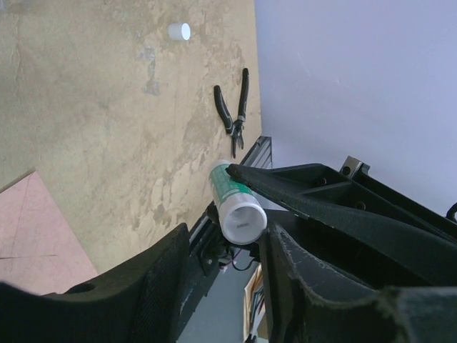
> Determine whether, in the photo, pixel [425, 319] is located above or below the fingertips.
below
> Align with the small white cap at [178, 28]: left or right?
left
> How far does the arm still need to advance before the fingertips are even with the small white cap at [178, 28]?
about 30.1 cm
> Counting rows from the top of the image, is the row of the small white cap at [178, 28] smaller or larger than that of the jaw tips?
smaller
